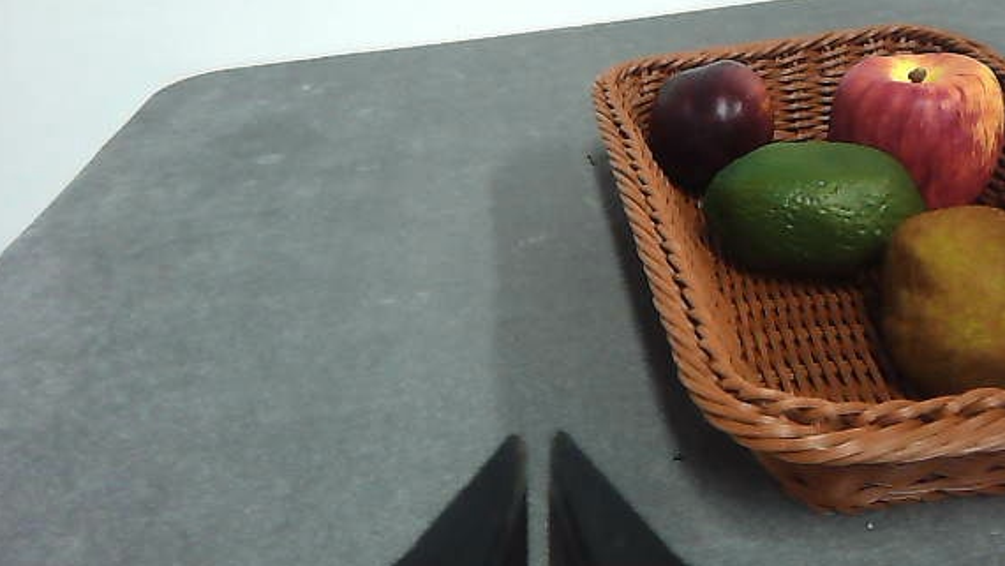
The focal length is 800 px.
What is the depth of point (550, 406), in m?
0.30
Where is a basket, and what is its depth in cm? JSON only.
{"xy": [781, 360], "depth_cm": 30.0}
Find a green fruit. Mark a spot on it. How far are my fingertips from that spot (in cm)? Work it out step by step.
Where the fingertips would meet: at (545, 458), depth ~ 12.3 cm
Green fruit: at (801, 207), depth ~ 31.1 cm
Forward = object depth - fingertip depth = 31.1 - 12.3 = 18.8 cm
Right of the fingertips ~ 10.1 cm
Down from the fingertips ~ -5.2 cm
Distance = sqrt(forward**2 + right**2 + down**2) = sqrt(18.8**2 + 10.1**2 + (-5.2)**2) = 22.0 cm
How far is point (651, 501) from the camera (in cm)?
26.2
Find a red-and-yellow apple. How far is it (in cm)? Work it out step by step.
Location: (923, 106)
Edges: (855, 66), (996, 163)
Size in the image = sqrt((996 - 855)**2 + (163 - 66)**2) = 171 px
Actual size ~ 7.0 cm
Depth = focal length * actual size / size in the image = 800 * 7.0 / 171 = 32.7 cm
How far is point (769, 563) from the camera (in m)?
0.24
